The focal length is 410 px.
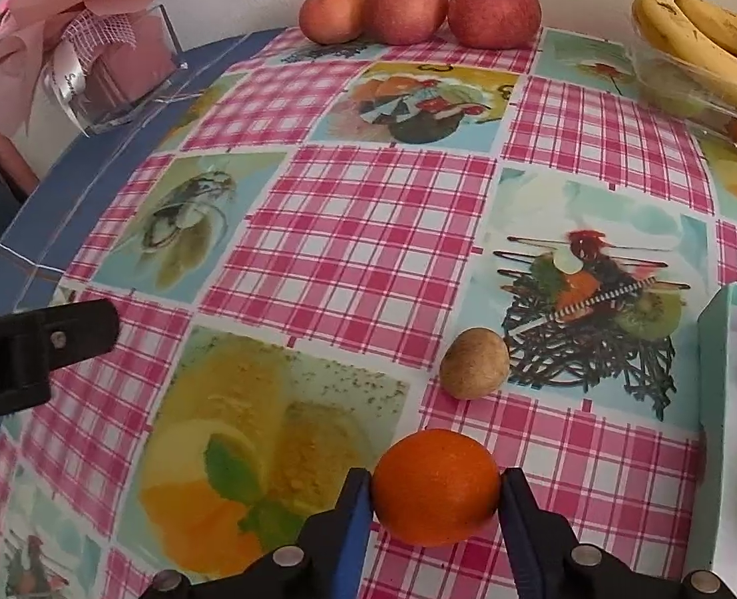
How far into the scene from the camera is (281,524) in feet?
0.431

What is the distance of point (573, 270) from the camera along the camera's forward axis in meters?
0.161

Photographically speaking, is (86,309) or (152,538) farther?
(152,538)

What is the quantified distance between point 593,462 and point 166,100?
1.614 feet

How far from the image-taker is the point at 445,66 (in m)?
0.273

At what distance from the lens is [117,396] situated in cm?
18.0

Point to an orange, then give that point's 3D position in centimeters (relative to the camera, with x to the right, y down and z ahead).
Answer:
(437, 486), at (1.7, 4.8, 9.7)

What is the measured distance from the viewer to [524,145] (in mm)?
203

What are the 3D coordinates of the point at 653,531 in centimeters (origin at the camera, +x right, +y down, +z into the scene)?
(9.8, 7.8, 9.9)

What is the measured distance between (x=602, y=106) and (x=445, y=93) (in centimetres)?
10.5

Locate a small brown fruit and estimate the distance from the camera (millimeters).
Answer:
(473,361), 130 millimeters

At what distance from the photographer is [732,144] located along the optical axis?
0.614 ft

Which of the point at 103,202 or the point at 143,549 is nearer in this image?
the point at 143,549

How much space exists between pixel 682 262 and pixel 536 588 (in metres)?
0.164

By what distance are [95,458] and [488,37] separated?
1.259 ft

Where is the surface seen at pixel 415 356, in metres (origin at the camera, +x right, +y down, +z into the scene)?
(0.018, 0.022, 0.156)

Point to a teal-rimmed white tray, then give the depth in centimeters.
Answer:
(716, 383), 10.1 centimeters

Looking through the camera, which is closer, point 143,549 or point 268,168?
point 143,549

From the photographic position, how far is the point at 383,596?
0.111 metres

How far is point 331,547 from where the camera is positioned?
0.075 m
